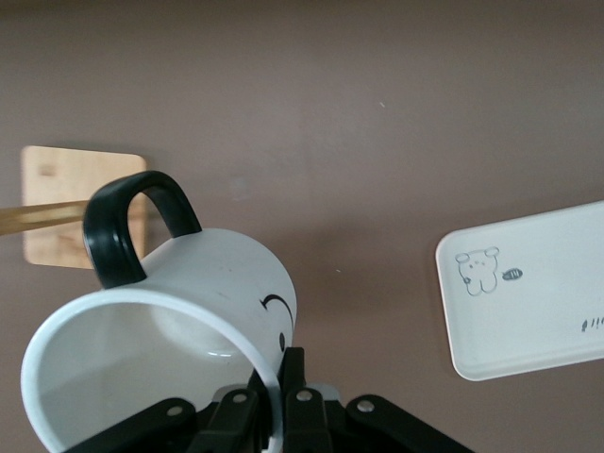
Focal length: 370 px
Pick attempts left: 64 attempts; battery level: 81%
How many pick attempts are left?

There are 64 pick attempts left.

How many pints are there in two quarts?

There are four pints in two quarts.

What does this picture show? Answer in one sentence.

It shows a robot-style gripper holding a white mug over a brownish surface, with a white tray and a wooden board nearby.

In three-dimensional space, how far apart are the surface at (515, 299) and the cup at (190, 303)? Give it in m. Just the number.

0.515

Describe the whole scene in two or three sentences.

A black gripper holds the rim of a white mug that is tilted on its side above a plain brownish surface. A white tray with a small cartoon animal drawn on it lies to the right. A light wooden board and a wooden stick are on the left, partly behind the mug.

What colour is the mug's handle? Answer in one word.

Black

